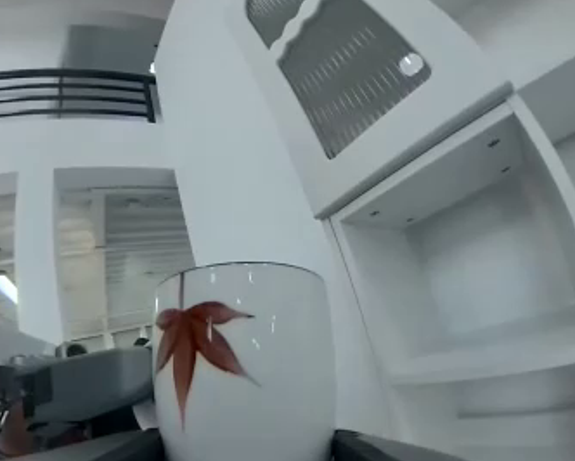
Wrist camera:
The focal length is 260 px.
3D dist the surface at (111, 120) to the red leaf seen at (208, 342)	214 centimeters
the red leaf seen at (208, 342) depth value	7 centimeters
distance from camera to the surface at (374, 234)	45 centimeters
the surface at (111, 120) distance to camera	162 centimeters
